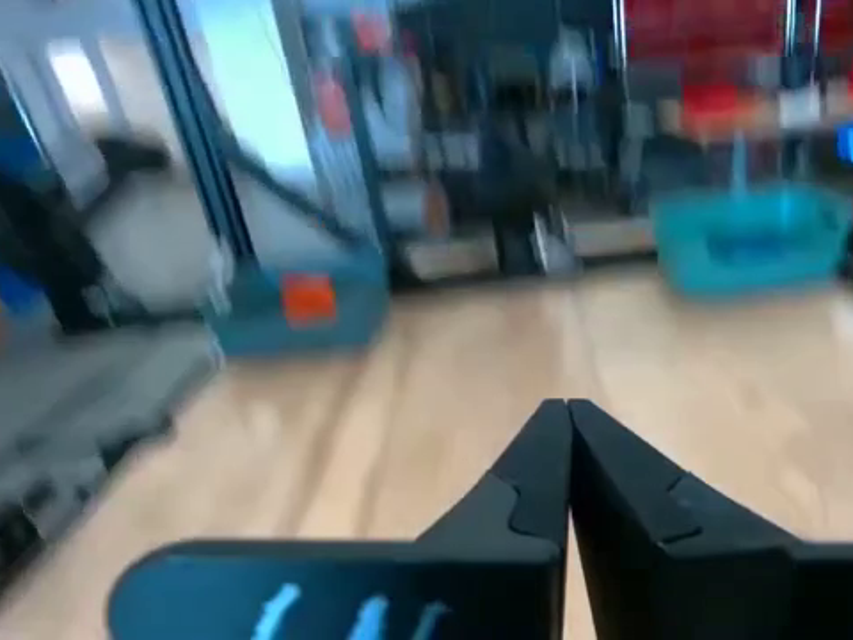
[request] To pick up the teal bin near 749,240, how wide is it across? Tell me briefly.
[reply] The teal bin near 749,240 is roughly 7.7 inches across.
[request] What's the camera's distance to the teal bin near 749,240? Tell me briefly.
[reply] Relative to the camera, the teal bin near 749,240 sits at a depth of 28.1 inches.
